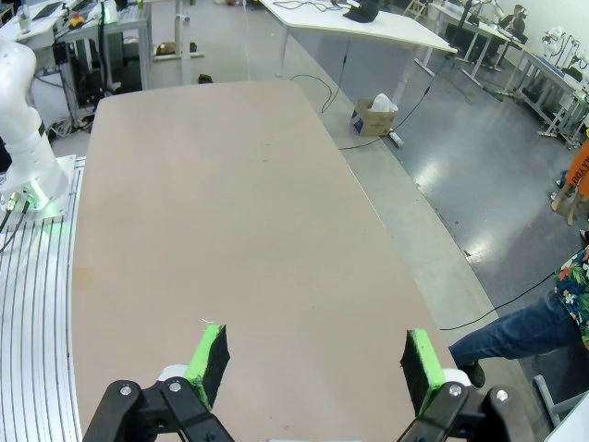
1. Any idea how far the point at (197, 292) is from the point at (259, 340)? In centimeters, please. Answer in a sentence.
The 3D distance between the point at (197, 292) and the point at (259, 340) comes to 13 cm.
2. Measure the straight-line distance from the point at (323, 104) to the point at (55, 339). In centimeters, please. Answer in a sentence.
Between the point at (323, 104) and the point at (55, 339), the distance is 257 cm.
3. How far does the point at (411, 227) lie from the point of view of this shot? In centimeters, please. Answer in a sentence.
The image puts the point at (411, 227) at a depth of 193 cm.
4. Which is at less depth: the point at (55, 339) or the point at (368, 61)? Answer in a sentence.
When the point at (55, 339) and the point at (368, 61) are compared by distance to the camera, the closer is the point at (55, 339).
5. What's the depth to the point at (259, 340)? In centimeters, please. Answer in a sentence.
In camera coordinates, the point at (259, 340) has a depth of 48 cm.
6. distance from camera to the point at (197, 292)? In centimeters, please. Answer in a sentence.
The camera is separated from the point at (197, 292) by 51 cm.
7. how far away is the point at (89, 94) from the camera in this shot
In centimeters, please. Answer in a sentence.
The point at (89, 94) is at a depth of 205 cm.
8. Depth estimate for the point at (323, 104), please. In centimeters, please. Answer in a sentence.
Measured from the camera, the point at (323, 104) is 267 cm away.
